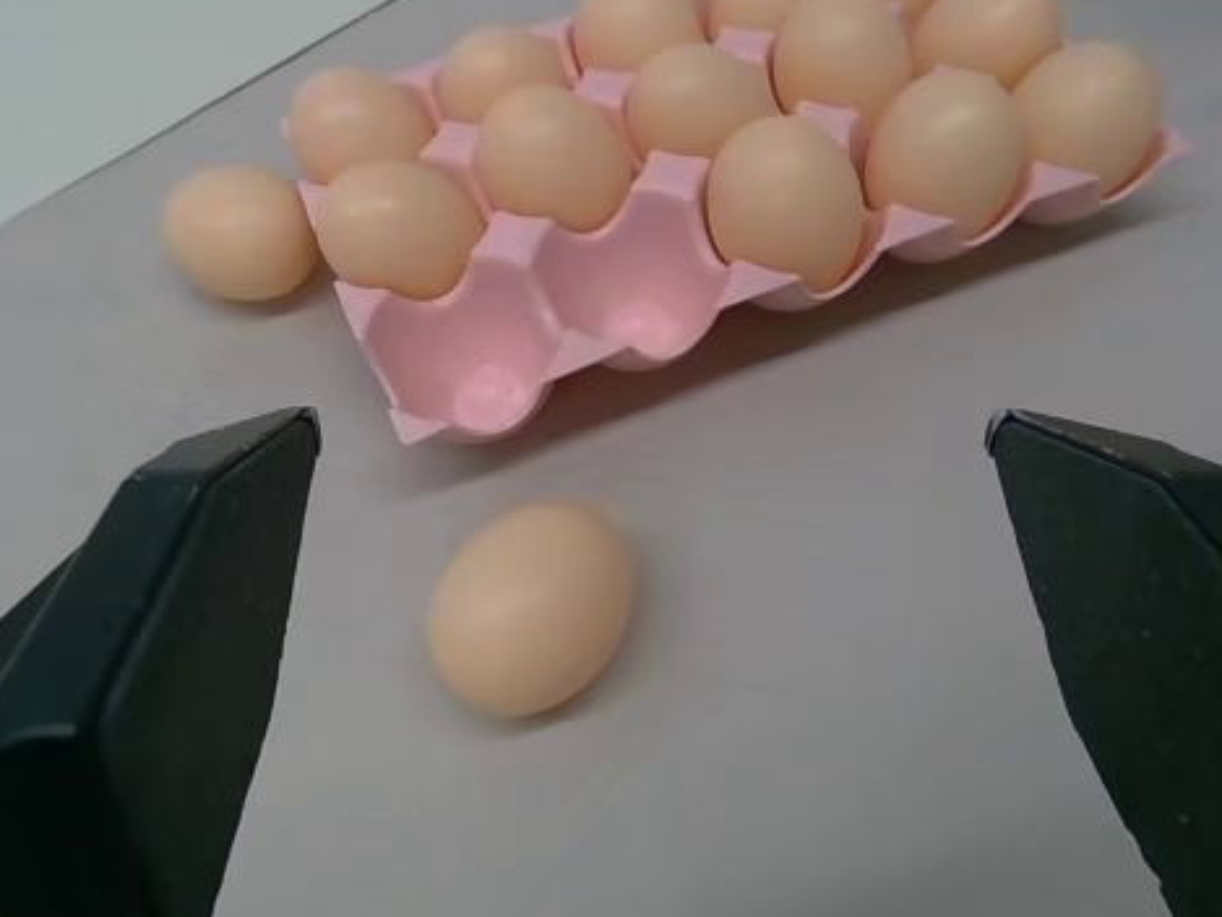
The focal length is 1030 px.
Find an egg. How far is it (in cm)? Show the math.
Location: (532, 603)
Edge pixels: (462, 696), (603, 519)
Apparent size = sqrt((603 - 462)^2 + (696 - 519)^2) = 226 px
True size: about 4.7 cm
Depth = focal length * true size / apparent size = 1030 * 4.7 / 226 = 21.4 cm
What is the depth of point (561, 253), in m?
0.268
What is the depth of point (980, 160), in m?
0.259
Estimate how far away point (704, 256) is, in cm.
26.7
